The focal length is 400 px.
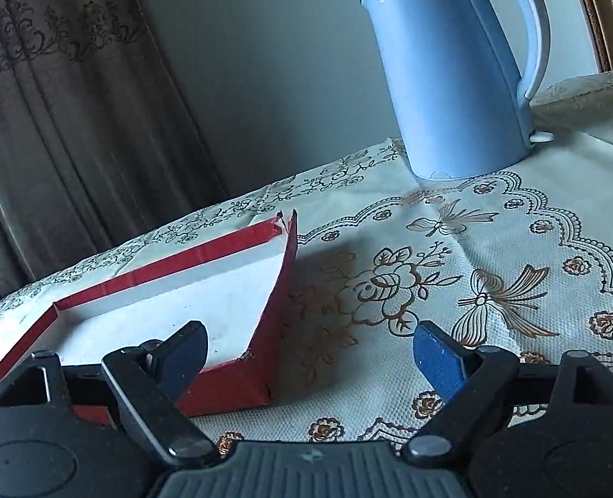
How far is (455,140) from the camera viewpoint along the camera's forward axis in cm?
37.2

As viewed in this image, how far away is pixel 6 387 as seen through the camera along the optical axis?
0.069 metres

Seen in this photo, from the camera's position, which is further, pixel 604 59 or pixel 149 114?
pixel 149 114

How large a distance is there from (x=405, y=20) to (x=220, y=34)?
0.969m

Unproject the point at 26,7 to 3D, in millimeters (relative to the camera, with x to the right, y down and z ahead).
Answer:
(-783, -657, 781)

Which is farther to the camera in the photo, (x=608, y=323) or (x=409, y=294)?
(x=409, y=294)

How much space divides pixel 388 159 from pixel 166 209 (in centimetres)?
95.3

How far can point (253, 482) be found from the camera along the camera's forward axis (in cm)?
5.1

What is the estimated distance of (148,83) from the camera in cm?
122.8

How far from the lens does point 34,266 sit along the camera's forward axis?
2.706 feet

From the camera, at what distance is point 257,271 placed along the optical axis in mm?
360

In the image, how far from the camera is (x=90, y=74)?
1070mm

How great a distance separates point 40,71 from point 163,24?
19.51 inches

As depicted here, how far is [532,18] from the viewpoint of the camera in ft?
0.921

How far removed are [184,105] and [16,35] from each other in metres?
0.647

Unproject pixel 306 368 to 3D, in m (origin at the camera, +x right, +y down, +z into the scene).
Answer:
(0.000, 0.070, 0.232)

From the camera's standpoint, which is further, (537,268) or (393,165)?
(393,165)

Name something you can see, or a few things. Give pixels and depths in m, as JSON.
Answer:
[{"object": "blue kettle", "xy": [451, 69], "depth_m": 0.343}, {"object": "red box", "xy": [271, 336], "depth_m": 0.244}]
